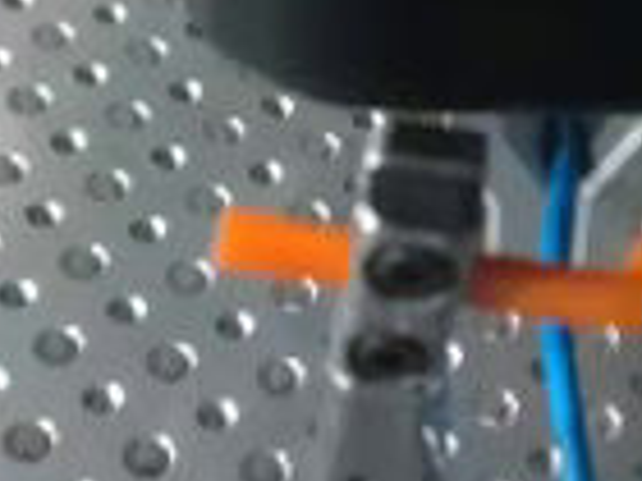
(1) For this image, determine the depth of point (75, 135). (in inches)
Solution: around 11.5in
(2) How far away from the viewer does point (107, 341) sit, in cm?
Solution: around 25.8cm
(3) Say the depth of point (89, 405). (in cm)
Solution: around 25.3cm
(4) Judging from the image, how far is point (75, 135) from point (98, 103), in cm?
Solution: around 1.0cm
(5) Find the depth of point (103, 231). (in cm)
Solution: around 27.4cm
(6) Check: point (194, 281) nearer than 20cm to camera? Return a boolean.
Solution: false
